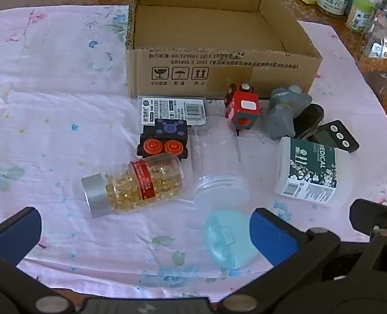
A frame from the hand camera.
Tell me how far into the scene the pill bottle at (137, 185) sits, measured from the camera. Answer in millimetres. 277 mm.
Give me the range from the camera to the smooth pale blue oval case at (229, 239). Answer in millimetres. About 279 mm from the camera.
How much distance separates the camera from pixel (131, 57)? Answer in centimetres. It's roughly 34.0 cm from the lens.
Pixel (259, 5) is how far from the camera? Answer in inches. The depth is 21.9 in.
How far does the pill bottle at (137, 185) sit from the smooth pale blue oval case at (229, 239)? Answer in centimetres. Approximately 9.6 cm.
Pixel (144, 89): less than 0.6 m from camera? Yes
